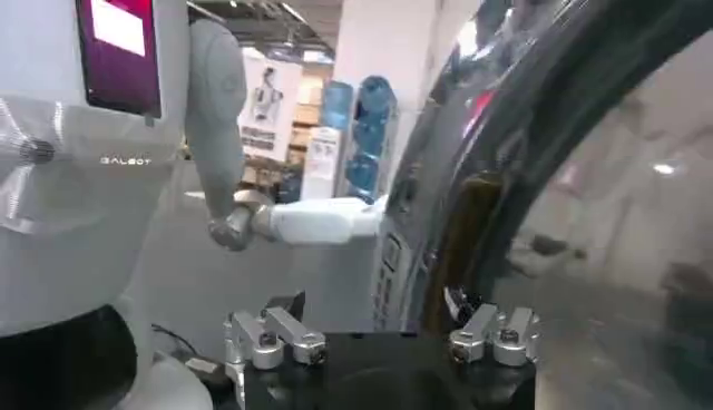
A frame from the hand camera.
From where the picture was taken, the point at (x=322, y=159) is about 4040 millimetres away.
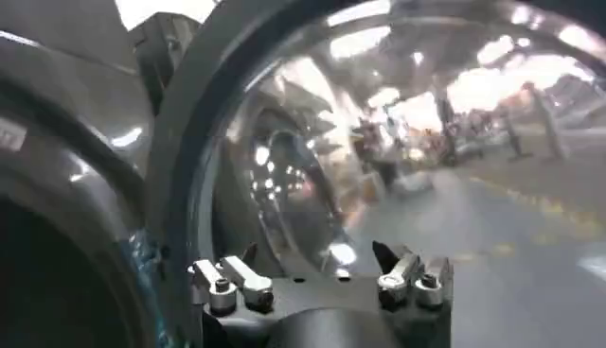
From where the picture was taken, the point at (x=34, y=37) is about 343 millimetres away.
